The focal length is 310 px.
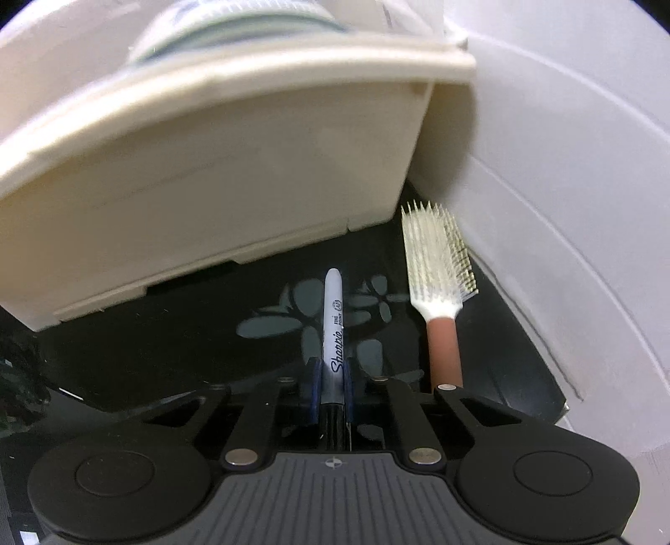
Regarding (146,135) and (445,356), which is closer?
(146,135)

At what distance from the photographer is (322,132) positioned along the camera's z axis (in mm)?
176

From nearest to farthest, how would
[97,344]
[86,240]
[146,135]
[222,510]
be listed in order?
[222,510]
[146,135]
[86,240]
[97,344]

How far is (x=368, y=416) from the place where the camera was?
94 mm

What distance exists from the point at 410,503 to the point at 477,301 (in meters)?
0.21

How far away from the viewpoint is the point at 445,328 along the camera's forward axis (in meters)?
0.20

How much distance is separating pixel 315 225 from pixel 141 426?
208mm

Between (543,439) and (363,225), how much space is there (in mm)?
233

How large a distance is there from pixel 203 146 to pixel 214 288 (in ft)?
0.37

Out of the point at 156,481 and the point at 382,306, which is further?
the point at 382,306

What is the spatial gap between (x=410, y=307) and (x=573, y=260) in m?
0.12

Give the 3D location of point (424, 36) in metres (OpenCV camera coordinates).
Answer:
(0.051, -0.145, 0.128)

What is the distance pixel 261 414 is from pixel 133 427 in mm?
35

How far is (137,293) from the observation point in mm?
216

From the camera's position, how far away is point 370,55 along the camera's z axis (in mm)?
116

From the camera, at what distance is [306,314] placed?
0.22 metres

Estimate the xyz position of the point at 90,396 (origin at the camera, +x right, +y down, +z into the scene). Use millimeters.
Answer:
(-181, 78, 167)

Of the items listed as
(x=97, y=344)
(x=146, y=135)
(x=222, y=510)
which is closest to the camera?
(x=222, y=510)

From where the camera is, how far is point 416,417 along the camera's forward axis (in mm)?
75

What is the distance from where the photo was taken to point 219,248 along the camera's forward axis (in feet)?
0.73

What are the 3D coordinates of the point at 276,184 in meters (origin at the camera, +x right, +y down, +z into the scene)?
(-0.039, -0.072, 0.199)

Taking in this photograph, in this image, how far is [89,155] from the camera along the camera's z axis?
112 millimetres

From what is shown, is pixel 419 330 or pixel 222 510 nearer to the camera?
pixel 222 510
